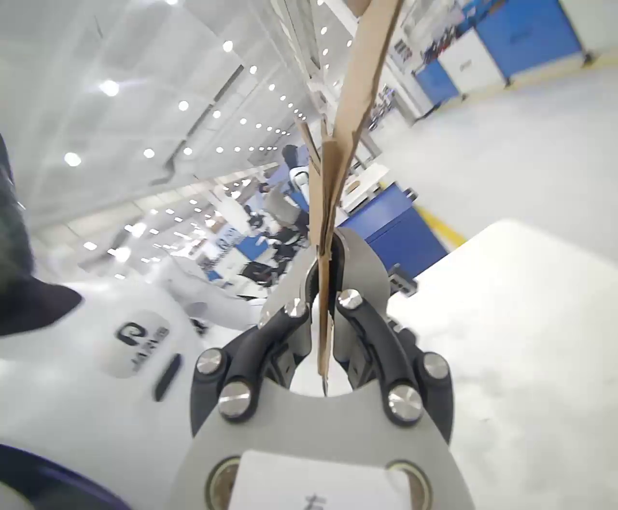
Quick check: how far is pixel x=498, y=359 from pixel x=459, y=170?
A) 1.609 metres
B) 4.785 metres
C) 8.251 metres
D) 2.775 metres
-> D
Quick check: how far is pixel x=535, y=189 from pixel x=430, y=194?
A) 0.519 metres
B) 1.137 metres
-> B
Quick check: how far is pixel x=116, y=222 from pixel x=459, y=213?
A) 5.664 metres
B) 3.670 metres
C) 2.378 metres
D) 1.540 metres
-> A
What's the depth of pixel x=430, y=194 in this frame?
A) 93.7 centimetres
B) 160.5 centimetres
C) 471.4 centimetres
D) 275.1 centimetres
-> D
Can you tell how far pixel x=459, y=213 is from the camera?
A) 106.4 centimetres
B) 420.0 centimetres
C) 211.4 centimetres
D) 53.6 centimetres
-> C
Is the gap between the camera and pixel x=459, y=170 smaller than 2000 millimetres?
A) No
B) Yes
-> A
